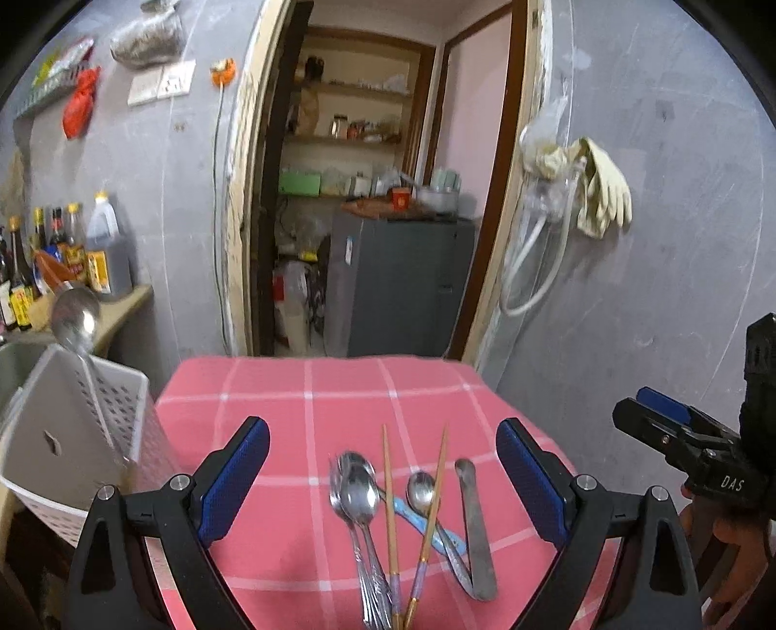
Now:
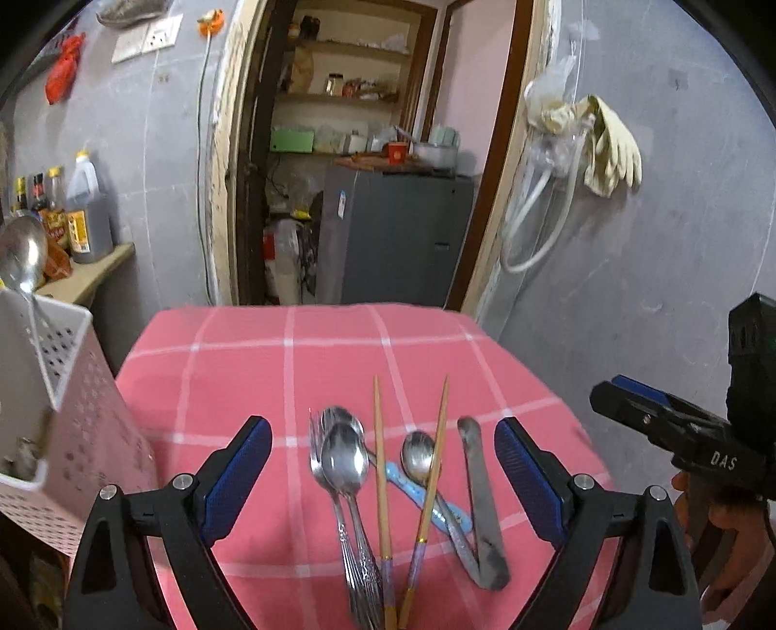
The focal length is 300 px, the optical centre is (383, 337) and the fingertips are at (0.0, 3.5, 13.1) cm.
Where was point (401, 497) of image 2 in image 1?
[407, 526]
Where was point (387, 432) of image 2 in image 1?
[395, 472]
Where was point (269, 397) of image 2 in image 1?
[293, 444]
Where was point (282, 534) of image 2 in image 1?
[307, 555]
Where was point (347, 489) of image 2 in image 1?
[362, 520]
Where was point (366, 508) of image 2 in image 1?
[377, 534]
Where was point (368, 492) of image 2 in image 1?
[379, 521]
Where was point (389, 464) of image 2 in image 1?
[396, 499]
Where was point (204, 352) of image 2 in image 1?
[232, 402]
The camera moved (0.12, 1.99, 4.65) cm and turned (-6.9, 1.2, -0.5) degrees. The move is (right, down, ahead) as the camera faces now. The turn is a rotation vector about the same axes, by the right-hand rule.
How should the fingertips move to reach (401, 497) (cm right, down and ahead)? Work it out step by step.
Match in image 1: (407, 526)
Lens distortion: too large to triangulate
Depth by eye ~ 20.0 cm
Right of the camera ~ 1.4 cm
Down from the camera ~ 11.9 cm
From the fingertips = (right, down, depth) - fingertips = (1.4, 11.9, 20.0) - (0.0, 3.5, 13.1) = (1.4, 8.4, 6.9) cm
Would closing now pinch that exact spot? no
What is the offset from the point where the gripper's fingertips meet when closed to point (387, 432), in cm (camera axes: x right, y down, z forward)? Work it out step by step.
Match in image 1: (395, 472)
Lens distortion: small
With the camera's turn undone = (395, 472) rotated by (6.9, -1.2, 0.5) degrees = (387, 431)
Shift in y = 431 - 432 = -1 px, too small to triangulate
Depth by eye ~ 24.1 cm
Right of the camera ~ 0.4 cm
Down from the camera ~ 7.8 cm
From the fingertips = (right, down, depth) - fingertips = (0.4, 7.8, 24.1) - (0.0, 3.5, 13.1) = (0.4, 4.3, 11.0) cm
Would closing now pinch that exact spot? no
